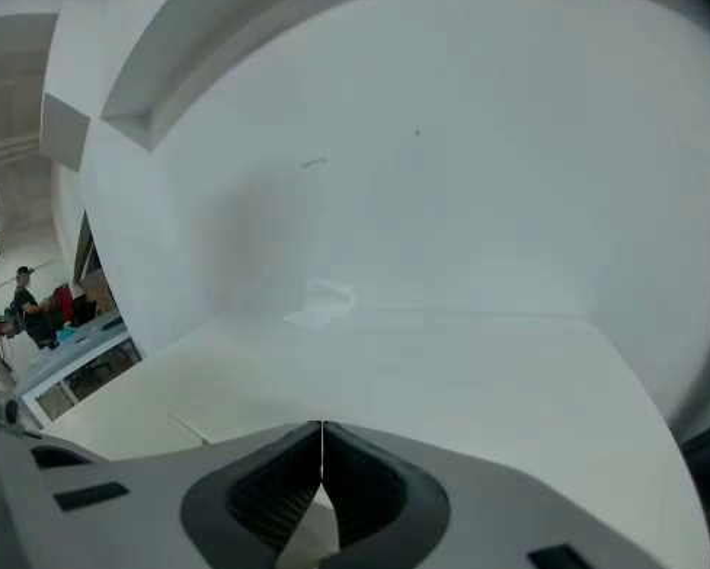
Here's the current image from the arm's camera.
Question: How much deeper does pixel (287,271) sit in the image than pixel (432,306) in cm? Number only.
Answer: 9.0

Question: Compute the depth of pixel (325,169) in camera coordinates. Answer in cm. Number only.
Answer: 35.3

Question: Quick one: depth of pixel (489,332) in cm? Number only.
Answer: 28.5

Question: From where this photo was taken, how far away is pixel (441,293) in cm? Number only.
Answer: 35.1

